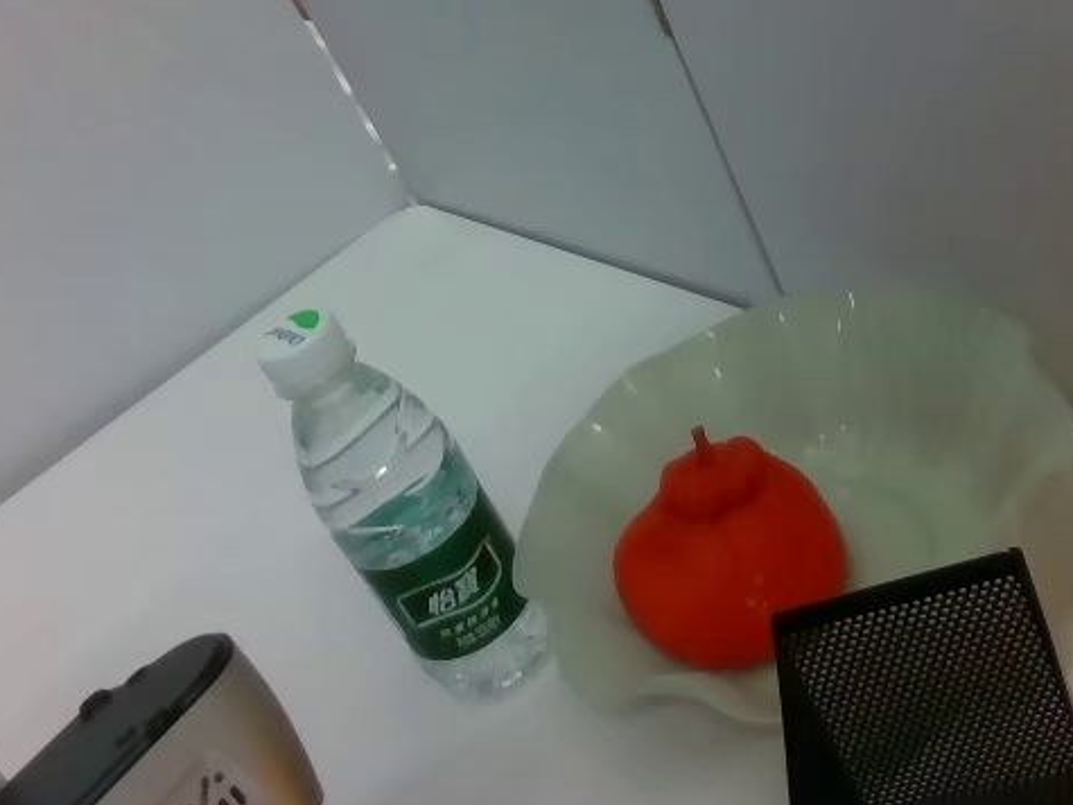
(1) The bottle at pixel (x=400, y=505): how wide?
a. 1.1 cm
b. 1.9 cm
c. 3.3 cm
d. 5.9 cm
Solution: d
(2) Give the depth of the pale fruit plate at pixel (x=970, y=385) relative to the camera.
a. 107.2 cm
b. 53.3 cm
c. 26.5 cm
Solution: b
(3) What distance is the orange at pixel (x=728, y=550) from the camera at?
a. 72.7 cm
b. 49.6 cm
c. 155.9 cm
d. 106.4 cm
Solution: b
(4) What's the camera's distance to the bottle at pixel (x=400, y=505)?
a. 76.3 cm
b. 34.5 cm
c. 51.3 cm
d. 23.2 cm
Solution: c
